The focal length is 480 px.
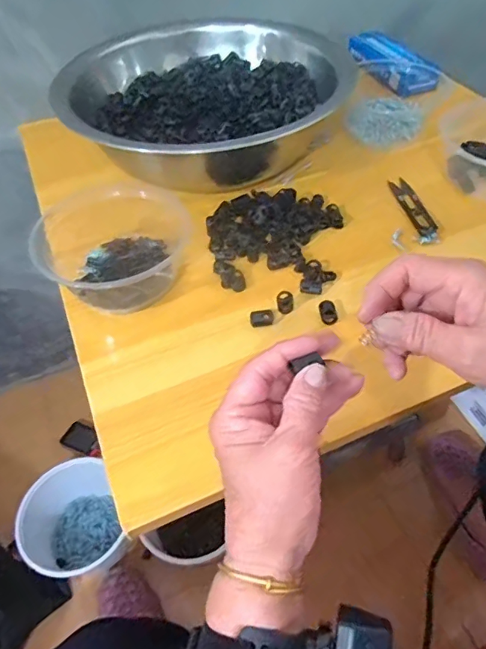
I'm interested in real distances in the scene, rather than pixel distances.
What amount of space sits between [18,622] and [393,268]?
0.729 m

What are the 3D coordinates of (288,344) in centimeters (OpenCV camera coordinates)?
(2.7, 1.2, 28.6)

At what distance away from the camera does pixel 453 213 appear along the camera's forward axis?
497 mm

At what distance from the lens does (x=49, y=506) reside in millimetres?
772

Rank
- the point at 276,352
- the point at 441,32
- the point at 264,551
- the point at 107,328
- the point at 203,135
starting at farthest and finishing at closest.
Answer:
the point at 441,32 → the point at 203,135 → the point at 107,328 → the point at 276,352 → the point at 264,551

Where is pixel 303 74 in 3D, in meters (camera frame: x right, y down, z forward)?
(0.075, -0.308, 0.595)

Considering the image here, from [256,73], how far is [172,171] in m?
0.232

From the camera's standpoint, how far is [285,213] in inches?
19.35

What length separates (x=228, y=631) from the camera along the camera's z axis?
0.773 ft

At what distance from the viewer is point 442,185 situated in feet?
1.731

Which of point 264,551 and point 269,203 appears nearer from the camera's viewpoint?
point 264,551

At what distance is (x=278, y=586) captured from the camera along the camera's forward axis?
24.2 centimetres

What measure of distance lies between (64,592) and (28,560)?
0.308 ft

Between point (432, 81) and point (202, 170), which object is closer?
point (202, 170)

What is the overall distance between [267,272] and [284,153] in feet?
0.607

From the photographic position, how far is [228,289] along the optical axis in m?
0.442

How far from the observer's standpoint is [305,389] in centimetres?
27.0

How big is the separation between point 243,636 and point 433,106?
61.9cm

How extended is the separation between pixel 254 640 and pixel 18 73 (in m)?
0.675

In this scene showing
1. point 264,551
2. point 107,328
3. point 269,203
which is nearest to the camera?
point 264,551

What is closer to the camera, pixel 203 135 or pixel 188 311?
pixel 188 311

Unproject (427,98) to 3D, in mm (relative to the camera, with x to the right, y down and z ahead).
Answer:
(238, -290, 618)

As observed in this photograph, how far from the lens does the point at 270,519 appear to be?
0.245 meters
